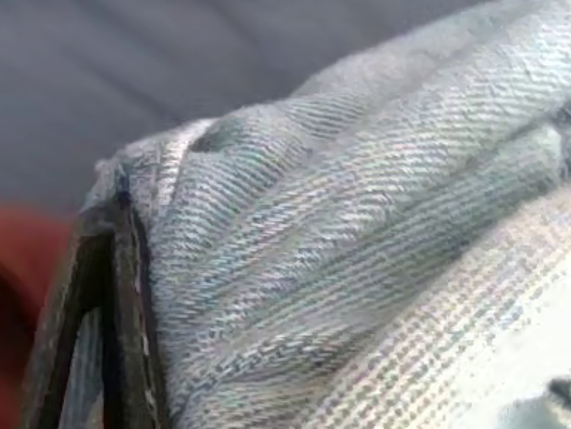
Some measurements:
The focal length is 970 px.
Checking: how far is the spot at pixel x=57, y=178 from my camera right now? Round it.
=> ~26 cm
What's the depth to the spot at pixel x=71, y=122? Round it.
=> ~26 cm
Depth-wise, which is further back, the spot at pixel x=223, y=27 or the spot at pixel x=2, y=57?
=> The spot at pixel x=223, y=27
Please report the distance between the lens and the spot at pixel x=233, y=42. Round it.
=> ~30 cm
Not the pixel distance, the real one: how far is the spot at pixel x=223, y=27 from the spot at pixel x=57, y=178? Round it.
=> ~8 cm
